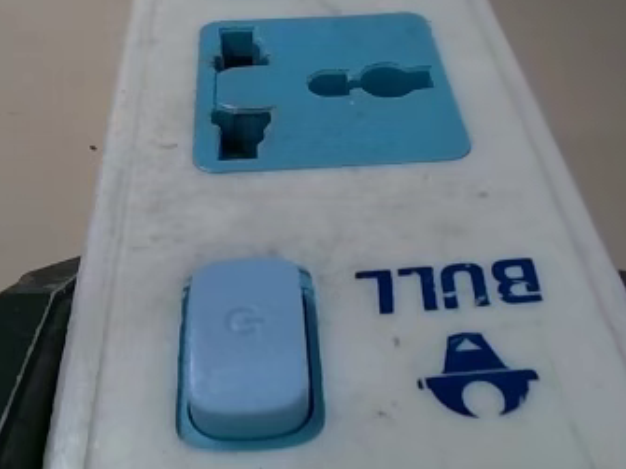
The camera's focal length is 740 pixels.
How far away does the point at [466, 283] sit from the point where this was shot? 72mm
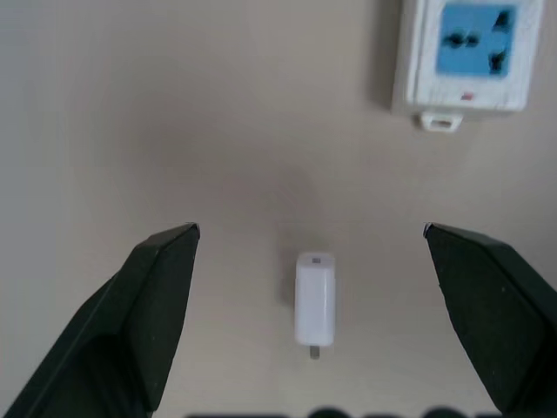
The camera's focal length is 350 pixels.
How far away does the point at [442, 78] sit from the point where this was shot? 160mm
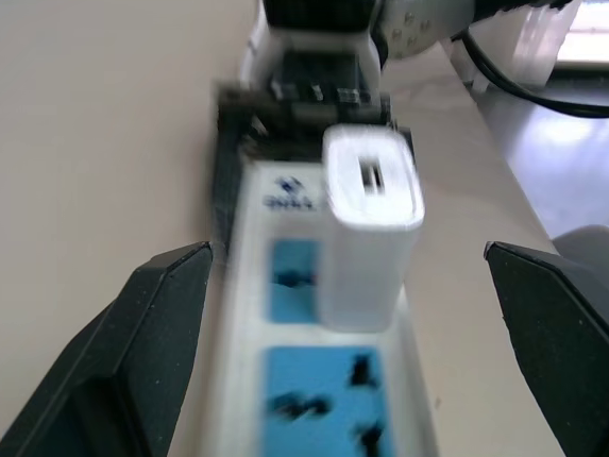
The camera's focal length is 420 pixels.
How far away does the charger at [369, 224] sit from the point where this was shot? 105mm
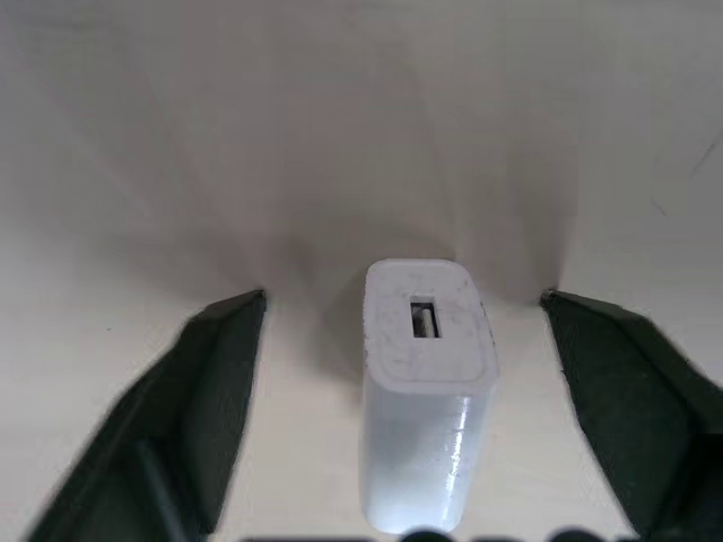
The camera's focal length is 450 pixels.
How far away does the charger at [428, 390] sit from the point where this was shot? 75mm
